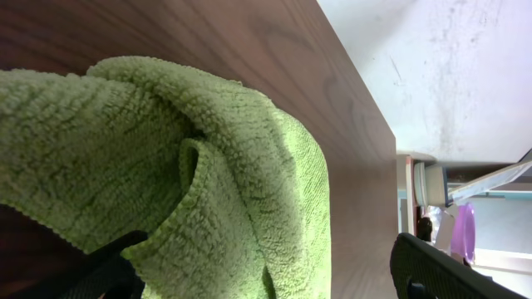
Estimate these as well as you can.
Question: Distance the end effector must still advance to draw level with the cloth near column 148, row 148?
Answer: About 1.4 centimeters.

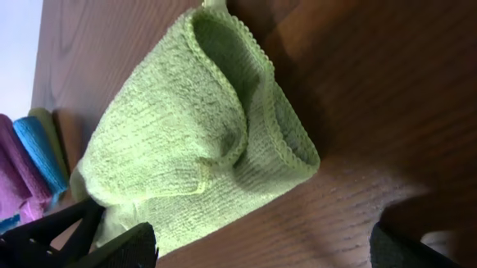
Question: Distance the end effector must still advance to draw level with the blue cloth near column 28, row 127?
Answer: About 28.0 centimeters.

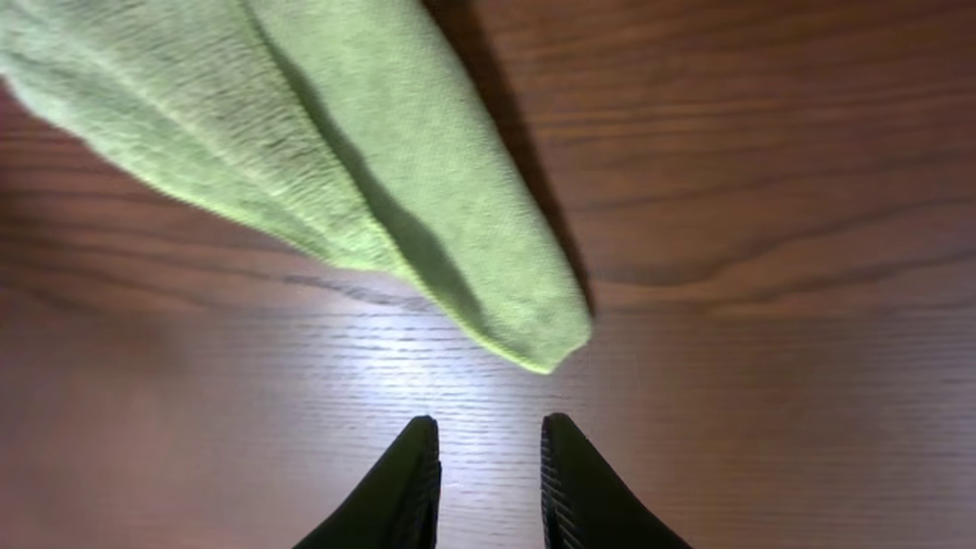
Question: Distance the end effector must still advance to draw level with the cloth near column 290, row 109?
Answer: About 11.5 centimeters.

